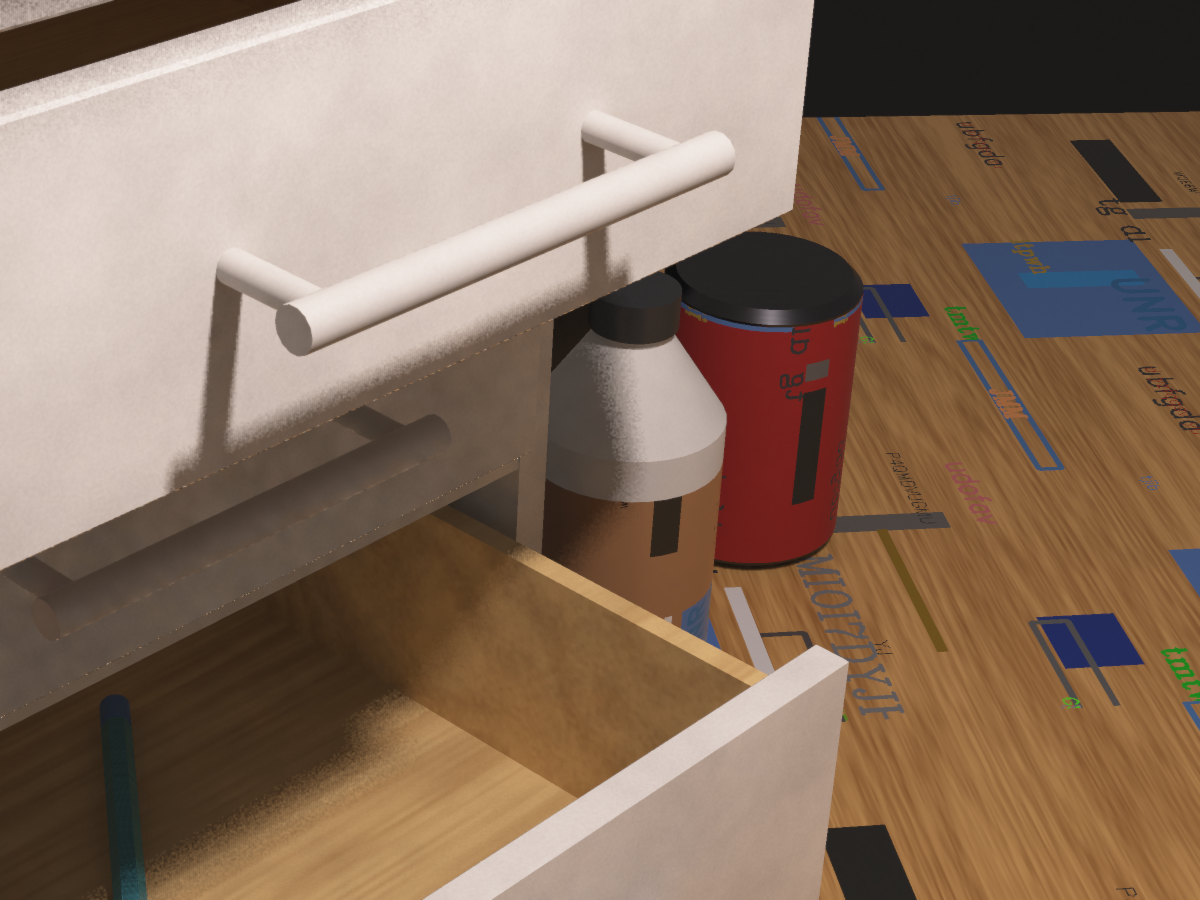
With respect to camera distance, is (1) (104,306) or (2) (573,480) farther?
(2) (573,480)

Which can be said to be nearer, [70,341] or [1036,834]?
[70,341]

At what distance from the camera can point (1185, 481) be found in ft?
3.420

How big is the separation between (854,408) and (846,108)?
2.145 m

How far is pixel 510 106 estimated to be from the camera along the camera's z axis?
0.574 metres

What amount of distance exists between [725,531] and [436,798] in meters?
0.194

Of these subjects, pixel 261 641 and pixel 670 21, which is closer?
pixel 670 21

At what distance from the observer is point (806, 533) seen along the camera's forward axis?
3.158ft

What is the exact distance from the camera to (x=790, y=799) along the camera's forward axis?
72.8 centimetres

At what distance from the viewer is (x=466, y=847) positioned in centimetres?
78.8

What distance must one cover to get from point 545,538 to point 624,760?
0.092 meters

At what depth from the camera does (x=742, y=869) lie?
2.369 ft

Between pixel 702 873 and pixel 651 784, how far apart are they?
0.162ft

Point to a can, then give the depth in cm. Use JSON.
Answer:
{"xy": [774, 386], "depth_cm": 92.2}

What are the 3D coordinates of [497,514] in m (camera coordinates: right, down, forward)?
(-0.033, 0.021, 0.816)

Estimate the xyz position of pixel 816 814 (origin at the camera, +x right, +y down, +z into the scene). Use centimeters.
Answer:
(6.3, 10.7, 74.5)

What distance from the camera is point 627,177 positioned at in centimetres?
56.3

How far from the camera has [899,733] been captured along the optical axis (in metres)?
0.880
